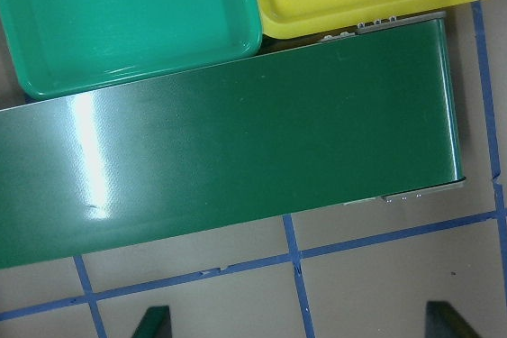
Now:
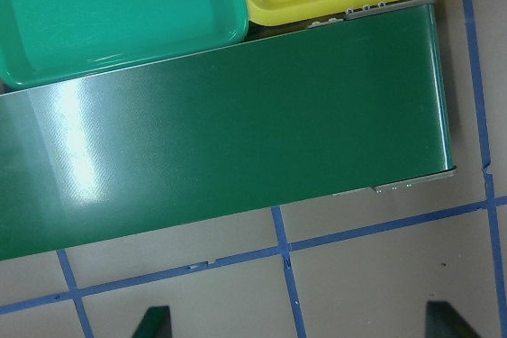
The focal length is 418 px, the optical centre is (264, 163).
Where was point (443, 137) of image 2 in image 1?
[453, 149]
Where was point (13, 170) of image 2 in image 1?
[34, 178]
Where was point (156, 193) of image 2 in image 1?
[171, 201]
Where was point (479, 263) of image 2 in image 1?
[489, 273]
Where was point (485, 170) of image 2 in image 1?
[495, 181]
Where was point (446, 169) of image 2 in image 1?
[455, 179]
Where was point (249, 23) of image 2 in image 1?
[263, 37]
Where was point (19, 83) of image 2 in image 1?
[40, 93]
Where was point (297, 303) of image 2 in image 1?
[307, 310]
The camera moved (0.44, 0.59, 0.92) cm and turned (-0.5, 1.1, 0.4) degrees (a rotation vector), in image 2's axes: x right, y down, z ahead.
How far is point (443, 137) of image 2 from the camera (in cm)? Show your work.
Match in image 1: (453, 149)
Lens distortion: small
Without the rotation = (453, 149) rotated by (0.5, -1.1, -0.4) degrees = (443, 144)
Shift in y = 144 - 137 = 7 px, too small to triangulate
Depth by eye: about 38.4 cm
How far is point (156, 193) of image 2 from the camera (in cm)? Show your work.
Match in image 1: (171, 201)
Lens distortion: small
Without the rotation = (171, 201) rotated by (0.5, -1.1, -0.4) degrees = (163, 198)
Shift in x = 163 - 156 = 7 px, too small to triangulate
Depth by eye: about 38.7 cm
